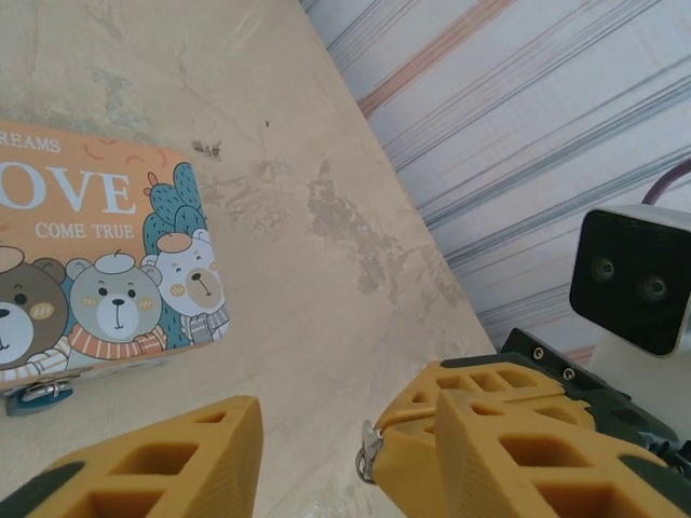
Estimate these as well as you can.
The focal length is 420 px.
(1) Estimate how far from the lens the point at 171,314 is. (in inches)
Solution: That's 9.1 in.
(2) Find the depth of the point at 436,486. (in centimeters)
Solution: That's 10.5 cm.
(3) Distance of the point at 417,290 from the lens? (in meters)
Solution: Somewhere near 0.560 m.
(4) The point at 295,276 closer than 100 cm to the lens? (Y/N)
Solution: Y
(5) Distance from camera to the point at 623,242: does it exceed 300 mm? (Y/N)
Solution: N
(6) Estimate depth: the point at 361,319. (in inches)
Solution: Looks like 17.9 in.
